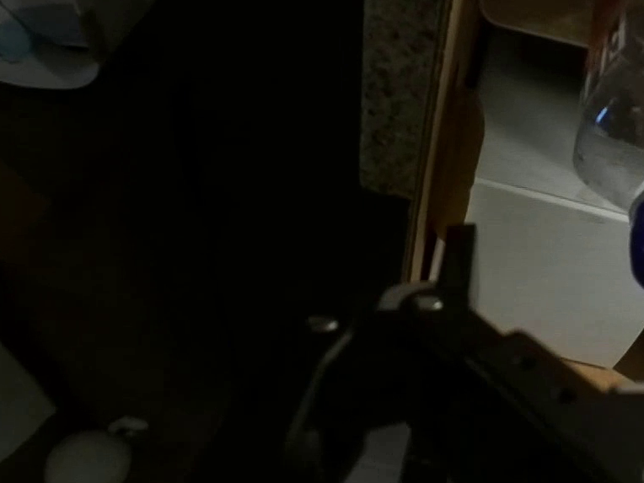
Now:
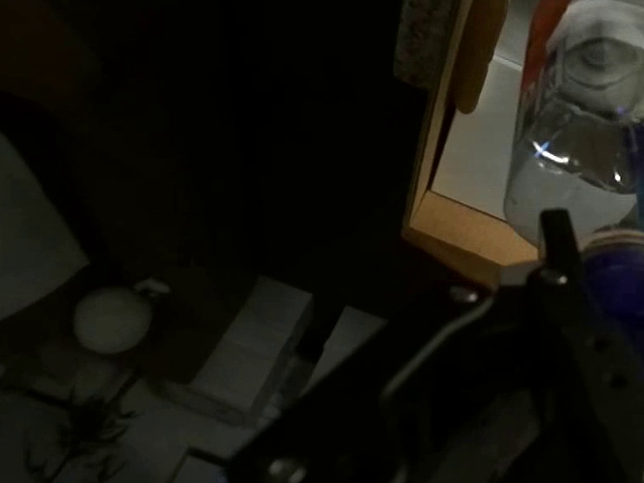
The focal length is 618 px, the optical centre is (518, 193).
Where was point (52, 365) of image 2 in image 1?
out of view
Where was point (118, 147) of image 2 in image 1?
[77, 284]
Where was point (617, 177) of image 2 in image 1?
moved
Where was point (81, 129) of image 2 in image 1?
[35, 271]
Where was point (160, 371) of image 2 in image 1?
out of view
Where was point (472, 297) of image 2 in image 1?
on the gripper
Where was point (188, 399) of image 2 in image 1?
out of view
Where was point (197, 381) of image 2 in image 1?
out of view
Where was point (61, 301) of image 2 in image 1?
[28, 456]
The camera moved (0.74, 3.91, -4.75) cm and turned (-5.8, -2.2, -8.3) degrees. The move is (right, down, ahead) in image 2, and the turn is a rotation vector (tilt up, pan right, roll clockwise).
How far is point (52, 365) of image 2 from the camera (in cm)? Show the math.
In image 1: out of view, so can't triangulate
Depth ≈ 280.3 cm
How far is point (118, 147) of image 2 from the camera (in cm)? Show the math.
In image 1: (77, 284)
Lens distortion: small
With the camera's turn undone = (77, 284) rotated by (5.8, 2.2, 8.3) degrees = (110, 159)
Parallax in y = 159 - 147 = 12 px
Pixels from centre = 159 - 193 = -34 px
Depth = (focal length × move down - pixels from centre × move ahead) / parallax = (618 × 3.91 - (-34) × (-4.75)) / 12 = (2416.38 - 161.5) / 12 = 2254.88 / 12 = 187.9 cm
